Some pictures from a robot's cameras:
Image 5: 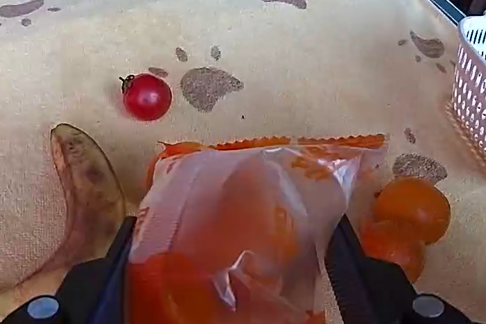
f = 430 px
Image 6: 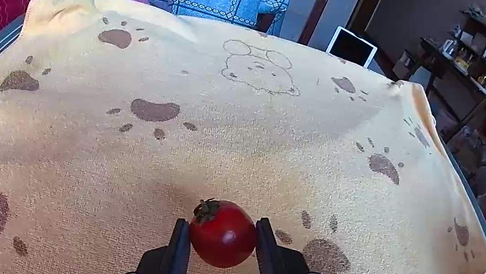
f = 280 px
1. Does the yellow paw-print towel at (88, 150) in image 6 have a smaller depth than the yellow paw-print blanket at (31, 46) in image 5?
yes
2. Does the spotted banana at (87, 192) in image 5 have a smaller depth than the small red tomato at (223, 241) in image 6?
no
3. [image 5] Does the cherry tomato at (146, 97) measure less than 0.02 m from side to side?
no
